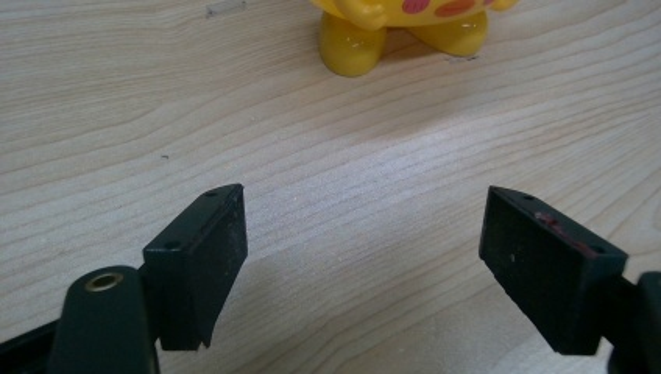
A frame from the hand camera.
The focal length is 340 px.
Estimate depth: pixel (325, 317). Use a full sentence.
The camera is separated from pixel (325, 317) by 11.1cm.

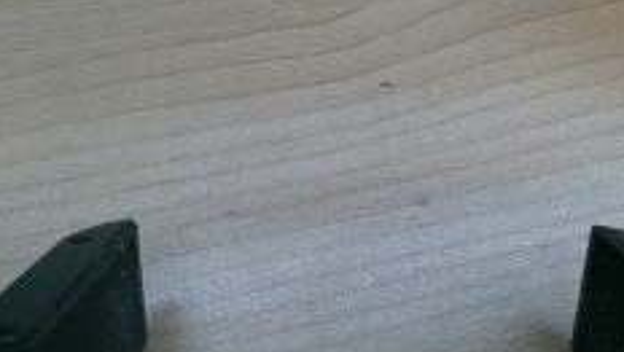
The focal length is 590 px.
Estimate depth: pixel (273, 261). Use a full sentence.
The camera is separated from pixel (273, 261) by 10.9cm.

